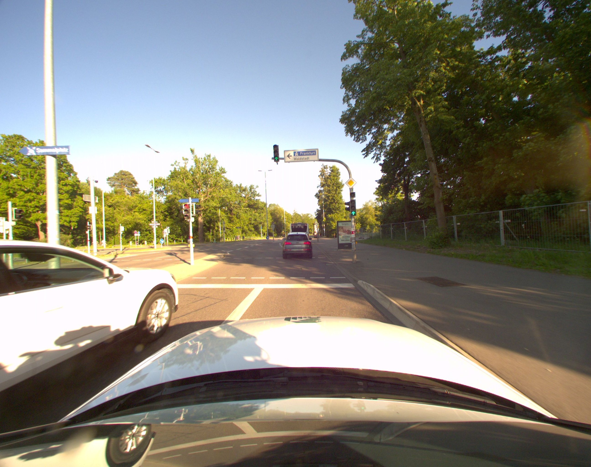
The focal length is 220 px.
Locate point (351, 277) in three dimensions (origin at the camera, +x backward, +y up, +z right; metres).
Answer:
(-7.81, -1.57, 1.83)

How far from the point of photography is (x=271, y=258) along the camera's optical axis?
13.9 metres

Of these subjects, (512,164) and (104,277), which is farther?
(512,164)

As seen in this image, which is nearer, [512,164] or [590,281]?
[590,281]

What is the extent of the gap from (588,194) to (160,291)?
49.6ft

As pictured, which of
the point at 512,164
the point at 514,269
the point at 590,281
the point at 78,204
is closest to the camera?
the point at 590,281

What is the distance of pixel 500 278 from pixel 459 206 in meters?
12.3

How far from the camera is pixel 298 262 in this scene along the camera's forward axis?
1194 centimetres

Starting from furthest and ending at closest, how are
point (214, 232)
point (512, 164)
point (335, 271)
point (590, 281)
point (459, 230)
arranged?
point (214, 232) → point (459, 230) → point (512, 164) → point (335, 271) → point (590, 281)

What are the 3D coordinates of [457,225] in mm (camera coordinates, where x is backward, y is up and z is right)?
(-14624, 440, 10415)

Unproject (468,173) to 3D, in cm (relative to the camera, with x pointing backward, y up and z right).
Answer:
(-1461, 385, 1116)

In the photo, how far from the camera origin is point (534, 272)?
6.17 metres

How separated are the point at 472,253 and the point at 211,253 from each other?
17.0 m

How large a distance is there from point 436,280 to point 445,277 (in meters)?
0.63

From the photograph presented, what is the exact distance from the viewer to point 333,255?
14739 millimetres

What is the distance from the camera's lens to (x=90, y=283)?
7.63 ft

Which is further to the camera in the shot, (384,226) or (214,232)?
(214,232)

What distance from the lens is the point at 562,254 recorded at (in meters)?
7.37

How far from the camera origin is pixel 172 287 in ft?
11.9

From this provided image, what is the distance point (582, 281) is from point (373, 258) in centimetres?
738

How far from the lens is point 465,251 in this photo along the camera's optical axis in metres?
11.2

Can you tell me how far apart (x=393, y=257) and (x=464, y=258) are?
3170mm

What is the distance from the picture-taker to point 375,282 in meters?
6.05
